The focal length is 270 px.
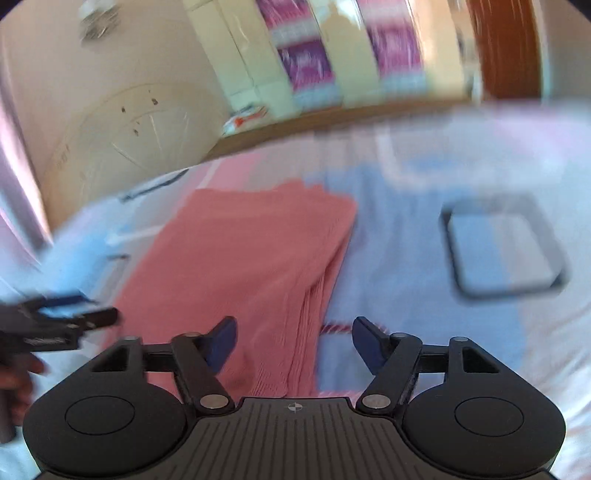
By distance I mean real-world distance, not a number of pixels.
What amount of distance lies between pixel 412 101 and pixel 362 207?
1598mm

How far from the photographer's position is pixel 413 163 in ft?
0.967

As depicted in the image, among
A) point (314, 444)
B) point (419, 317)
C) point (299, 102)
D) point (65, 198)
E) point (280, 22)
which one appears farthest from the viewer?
point (299, 102)

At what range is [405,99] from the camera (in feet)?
4.871

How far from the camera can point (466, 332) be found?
0.151 metres

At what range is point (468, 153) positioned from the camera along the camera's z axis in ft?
0.895

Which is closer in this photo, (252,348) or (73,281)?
(252,348)

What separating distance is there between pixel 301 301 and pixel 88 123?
148.7 centimetres

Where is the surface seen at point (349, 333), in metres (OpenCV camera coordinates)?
(0.037, 0.054, 0.186)

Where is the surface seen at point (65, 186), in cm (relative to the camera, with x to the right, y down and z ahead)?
(-105.1, -31.9, 89.6)

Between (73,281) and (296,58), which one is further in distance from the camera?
(296,58)

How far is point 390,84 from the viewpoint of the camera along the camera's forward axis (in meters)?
1.851

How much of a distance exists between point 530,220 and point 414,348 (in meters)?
0.207

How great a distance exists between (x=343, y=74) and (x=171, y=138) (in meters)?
1.437

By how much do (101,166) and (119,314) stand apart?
48.66 inches

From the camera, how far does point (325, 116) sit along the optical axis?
1.607 metres

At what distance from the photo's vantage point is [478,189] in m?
0.230

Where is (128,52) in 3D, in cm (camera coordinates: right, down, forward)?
(-108.4, -131.1, 115.4)

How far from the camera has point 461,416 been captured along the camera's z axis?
0.046 m

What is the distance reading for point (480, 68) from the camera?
5.726 feet

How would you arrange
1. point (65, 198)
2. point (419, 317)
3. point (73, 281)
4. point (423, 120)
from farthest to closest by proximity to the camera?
point (65, 198) > point (73, 281) > point (423, 120) > point (419, 317)

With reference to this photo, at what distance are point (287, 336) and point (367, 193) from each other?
18.1 centimetres
